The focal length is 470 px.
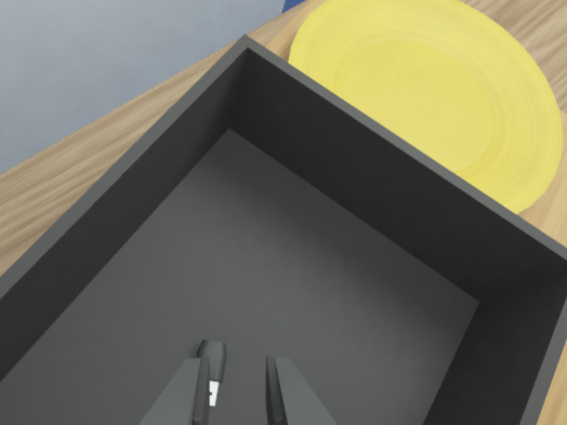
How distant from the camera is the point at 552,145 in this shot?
14.00 inches

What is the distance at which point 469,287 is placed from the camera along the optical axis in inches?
11.91

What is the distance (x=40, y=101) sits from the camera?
0.724 metres

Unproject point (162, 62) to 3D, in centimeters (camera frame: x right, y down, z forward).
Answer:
(-23.1, -28.8, 88.7)

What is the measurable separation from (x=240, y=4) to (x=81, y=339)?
0.836 meters

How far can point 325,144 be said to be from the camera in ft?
0.896

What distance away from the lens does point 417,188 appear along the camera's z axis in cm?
25.9

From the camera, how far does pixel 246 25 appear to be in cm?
100.6

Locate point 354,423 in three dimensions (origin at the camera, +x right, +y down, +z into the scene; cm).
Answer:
(3.8, 11.5, 26.2)

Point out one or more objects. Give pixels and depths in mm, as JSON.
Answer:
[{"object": "plug", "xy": [215, 363], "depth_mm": 247}, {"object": "plate", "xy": [439, 84], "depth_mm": 373}, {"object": "bin", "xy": [256, 271], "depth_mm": 282}]

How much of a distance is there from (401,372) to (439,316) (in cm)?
4.4

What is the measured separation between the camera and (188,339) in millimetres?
258

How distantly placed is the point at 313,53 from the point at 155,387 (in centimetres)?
24.7

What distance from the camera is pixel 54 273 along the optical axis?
8.03 inches
